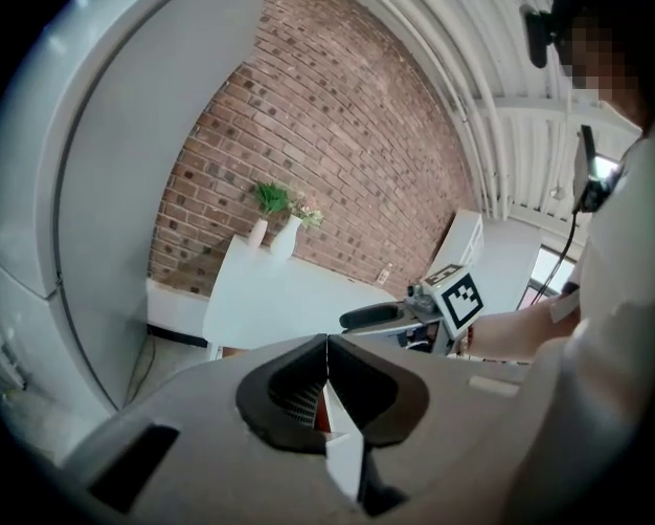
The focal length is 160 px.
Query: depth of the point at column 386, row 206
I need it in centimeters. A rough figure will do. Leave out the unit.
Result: 105
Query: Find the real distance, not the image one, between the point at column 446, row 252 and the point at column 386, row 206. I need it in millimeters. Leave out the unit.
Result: 1008
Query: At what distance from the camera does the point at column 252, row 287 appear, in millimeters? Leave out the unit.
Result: 407
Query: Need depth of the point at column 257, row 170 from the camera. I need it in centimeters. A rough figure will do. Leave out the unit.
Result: 62
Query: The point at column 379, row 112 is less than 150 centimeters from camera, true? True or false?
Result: True.
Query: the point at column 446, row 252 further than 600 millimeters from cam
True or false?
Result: True.
